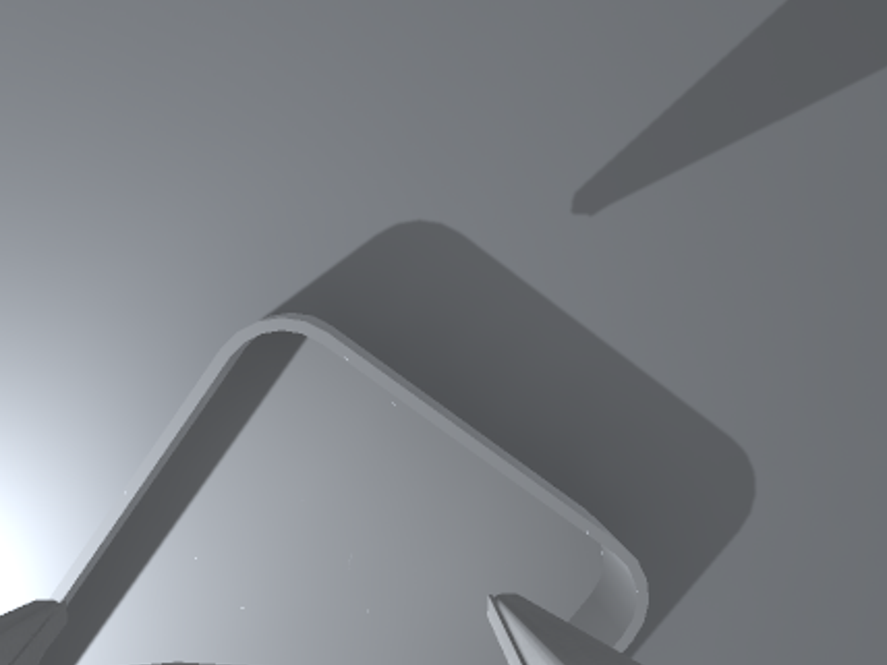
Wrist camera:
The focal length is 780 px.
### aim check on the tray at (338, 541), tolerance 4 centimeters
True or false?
True

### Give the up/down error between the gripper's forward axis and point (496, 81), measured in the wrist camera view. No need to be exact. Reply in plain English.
Roughly 11 centimeters up.

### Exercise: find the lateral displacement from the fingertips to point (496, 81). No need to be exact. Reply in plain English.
Around 5 centimeters to the right.

